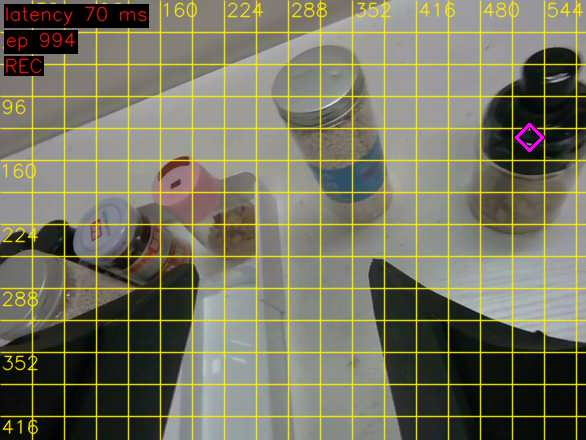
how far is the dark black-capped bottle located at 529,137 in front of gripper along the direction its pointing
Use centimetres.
8.1 centimetres
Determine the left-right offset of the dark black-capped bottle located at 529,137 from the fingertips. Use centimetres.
13.6 centimetres right
